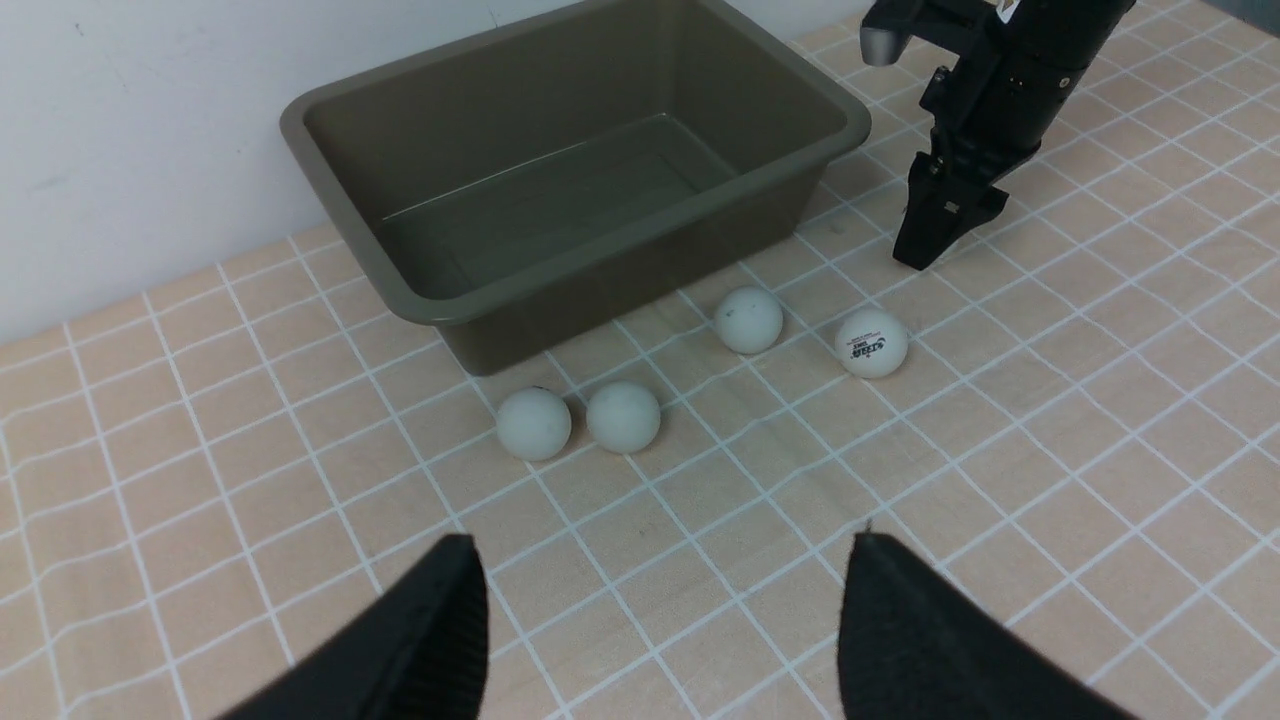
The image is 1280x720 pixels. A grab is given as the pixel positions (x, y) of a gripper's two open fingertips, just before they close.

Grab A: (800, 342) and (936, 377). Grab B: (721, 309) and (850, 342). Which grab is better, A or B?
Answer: A

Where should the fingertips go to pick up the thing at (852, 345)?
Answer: [[815, 348], [920, 373]]

